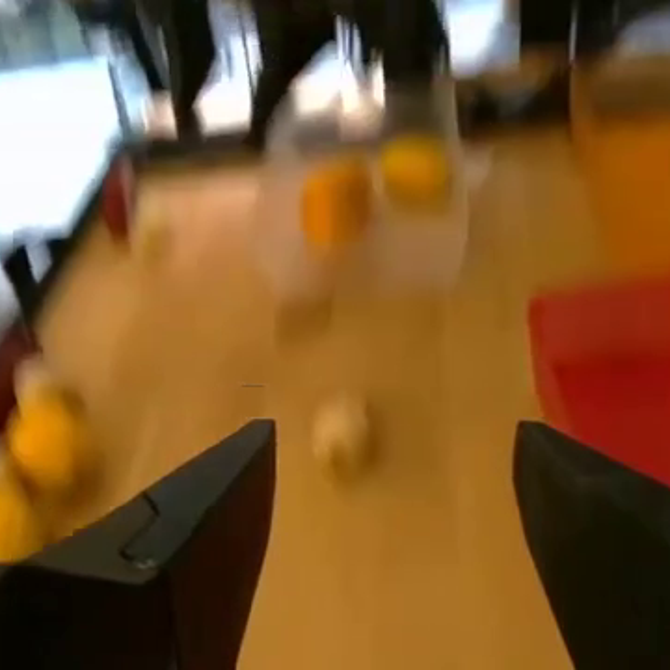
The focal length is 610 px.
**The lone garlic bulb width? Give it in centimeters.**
4.0

